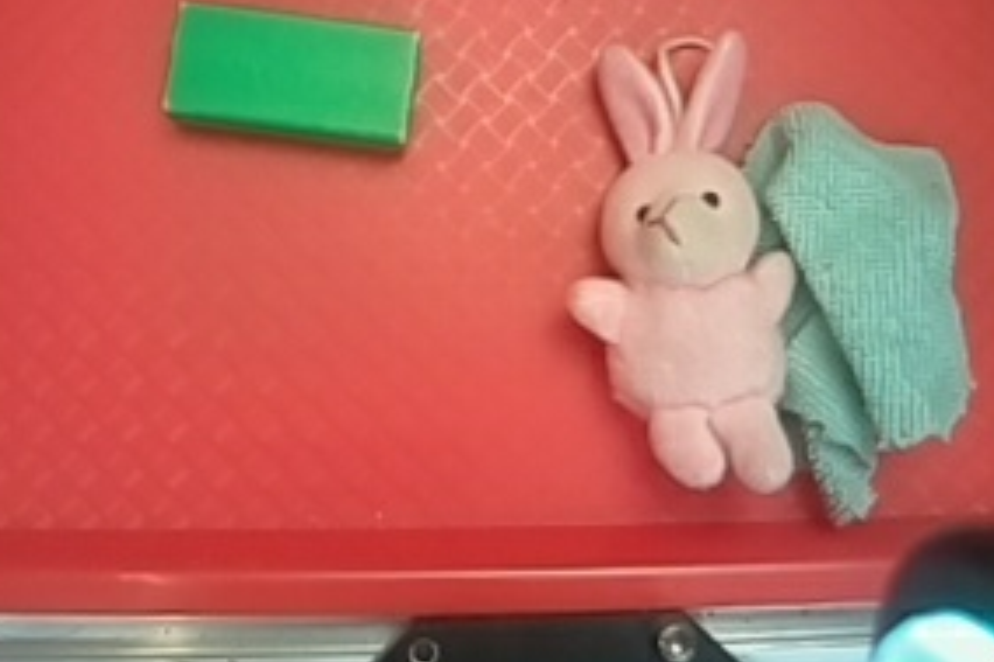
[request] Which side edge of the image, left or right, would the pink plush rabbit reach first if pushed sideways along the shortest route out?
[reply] right
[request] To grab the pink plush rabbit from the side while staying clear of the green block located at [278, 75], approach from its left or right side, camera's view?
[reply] right
